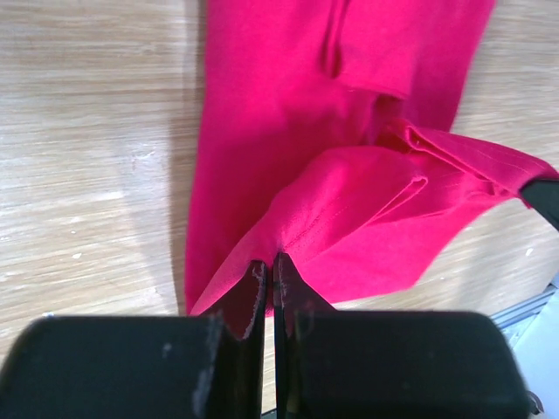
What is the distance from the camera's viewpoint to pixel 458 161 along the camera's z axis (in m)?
0.200

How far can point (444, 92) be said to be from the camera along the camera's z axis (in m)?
0.250

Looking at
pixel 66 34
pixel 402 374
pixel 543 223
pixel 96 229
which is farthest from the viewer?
pixel 543 223

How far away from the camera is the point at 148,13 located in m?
0.158

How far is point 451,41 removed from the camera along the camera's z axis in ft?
0.755

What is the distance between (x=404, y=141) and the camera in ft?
0.657

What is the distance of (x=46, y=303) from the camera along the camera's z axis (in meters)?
0.219

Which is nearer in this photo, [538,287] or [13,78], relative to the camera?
[13,78]

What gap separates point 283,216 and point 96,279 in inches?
5.78

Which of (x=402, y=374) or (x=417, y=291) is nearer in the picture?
(x=402, y=374)

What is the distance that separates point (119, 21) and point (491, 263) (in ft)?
1.719

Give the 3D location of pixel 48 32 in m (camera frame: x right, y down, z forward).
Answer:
(-0.100, -0.077, 0.147)

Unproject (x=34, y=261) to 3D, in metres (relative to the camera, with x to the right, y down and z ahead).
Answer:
(-0.146, 0.030, 0.201)

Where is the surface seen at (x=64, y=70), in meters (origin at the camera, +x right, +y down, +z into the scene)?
(-0.100, -0.065, 0.156)

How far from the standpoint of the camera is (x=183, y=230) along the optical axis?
23.4 cm

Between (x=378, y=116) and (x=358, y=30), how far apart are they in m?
0.056

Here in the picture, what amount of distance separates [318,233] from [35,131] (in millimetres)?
147

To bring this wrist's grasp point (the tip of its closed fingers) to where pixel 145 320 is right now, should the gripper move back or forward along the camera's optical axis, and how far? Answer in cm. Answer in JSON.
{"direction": "back", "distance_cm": 11.6}

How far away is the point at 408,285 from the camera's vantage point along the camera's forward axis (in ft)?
1.077

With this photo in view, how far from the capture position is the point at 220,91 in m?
0.184

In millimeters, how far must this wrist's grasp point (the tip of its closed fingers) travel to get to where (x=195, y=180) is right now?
86

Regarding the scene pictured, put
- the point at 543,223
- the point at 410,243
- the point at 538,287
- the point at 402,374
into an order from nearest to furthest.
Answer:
the point at 402,374
the point at 410,243
the point at 543,223
the point at 538,287

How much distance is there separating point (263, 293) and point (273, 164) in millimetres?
127

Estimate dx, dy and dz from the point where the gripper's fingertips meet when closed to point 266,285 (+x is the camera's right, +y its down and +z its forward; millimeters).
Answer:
(-1, 4, -46)

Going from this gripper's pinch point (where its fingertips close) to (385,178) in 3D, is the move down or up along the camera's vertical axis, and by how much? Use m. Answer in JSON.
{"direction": "up", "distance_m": 0.036}

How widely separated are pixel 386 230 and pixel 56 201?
0.218 meters
